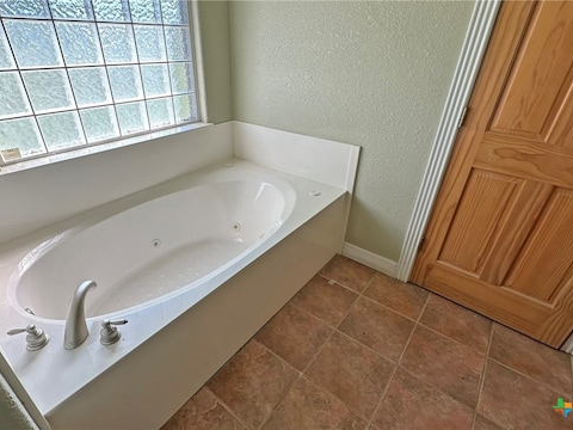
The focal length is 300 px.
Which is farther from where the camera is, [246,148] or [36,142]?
[246,148]

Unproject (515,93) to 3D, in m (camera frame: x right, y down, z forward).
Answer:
(0.93, -0.50, 1.32)

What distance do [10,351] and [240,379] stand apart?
849 mm

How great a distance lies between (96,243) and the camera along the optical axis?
153cm

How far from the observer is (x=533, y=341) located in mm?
1636

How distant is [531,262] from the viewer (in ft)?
5.05

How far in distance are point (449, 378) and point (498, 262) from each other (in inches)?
25.0

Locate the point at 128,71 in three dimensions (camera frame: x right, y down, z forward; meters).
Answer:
(-0.90, -0.81, 1.65)

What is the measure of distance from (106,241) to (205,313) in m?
0.83

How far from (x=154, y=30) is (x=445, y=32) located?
1.52 m

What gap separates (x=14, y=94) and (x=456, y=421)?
2321 mm

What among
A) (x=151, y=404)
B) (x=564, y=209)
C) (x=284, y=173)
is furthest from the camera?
(x=284, y=173)

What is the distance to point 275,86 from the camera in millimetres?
1963

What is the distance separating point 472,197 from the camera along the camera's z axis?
5.19 ft

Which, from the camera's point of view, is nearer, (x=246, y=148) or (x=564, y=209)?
(x=564, y=209)

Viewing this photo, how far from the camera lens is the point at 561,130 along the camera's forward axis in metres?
1.28

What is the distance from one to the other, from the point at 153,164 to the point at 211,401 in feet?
4.45

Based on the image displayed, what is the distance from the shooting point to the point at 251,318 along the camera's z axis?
1.46 metres

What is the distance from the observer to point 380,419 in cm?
124

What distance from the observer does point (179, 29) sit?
1.84 m

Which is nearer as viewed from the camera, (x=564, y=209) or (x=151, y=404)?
(x=151, y=404)

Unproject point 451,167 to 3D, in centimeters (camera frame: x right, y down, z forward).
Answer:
(81, -23, 157)

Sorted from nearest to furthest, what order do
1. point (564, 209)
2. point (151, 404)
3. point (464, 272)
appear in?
1. point (151, 404)
2. point (564, 209)
3. point (464, 272)
